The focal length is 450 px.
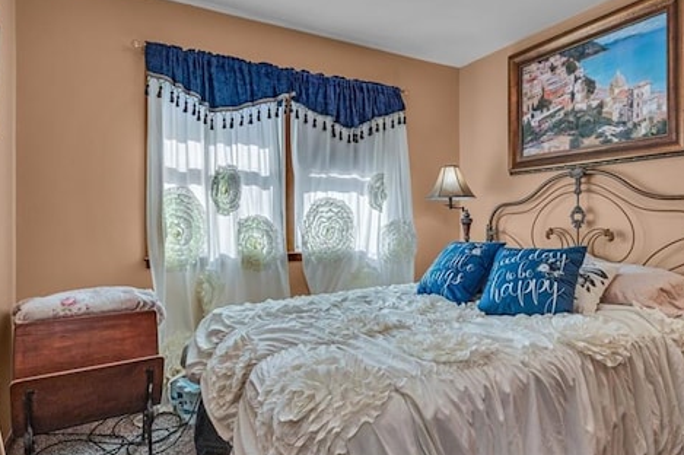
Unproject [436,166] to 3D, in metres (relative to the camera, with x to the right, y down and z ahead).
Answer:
(0.83, -0.53, 3.84)

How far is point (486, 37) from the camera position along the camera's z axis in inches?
128

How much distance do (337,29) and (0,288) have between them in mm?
2506

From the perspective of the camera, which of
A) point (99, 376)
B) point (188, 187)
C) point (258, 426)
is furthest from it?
point (188, 187)

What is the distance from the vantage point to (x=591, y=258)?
2.46 meters

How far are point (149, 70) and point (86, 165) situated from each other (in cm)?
67

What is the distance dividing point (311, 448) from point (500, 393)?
609 millimetres

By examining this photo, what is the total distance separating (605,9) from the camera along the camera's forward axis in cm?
264

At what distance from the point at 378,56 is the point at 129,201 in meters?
2.13

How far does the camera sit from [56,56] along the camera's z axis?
2.62m

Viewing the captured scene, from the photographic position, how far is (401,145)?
3.60 metres

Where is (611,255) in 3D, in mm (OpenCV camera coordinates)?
(1670, 175, 2654)

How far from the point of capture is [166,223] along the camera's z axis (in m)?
2.81

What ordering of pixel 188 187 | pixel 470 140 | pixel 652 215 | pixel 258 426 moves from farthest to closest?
pixel 470 140
pixel 188 187
pixel 652 215
pixel 258 426

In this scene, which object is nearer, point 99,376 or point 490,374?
point 490,374

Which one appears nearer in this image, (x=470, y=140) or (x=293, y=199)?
(x=293, y=199)

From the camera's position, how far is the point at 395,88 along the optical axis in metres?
3.60

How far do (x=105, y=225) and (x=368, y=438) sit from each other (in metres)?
2.21

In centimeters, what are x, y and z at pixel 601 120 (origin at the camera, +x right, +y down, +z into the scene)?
(162, -67, 267)

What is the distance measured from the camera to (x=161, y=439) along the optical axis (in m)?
2.40

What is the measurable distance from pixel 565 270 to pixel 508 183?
1.43 meters

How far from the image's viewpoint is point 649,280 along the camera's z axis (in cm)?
208
